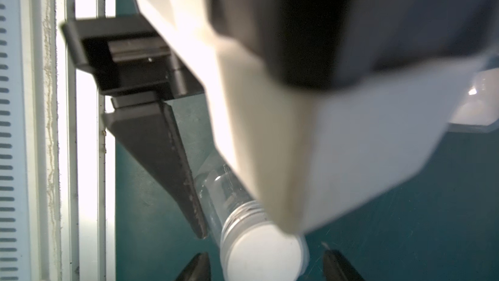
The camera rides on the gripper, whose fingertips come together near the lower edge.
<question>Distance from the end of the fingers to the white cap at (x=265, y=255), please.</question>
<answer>Close to 7 millimeters.</answer>
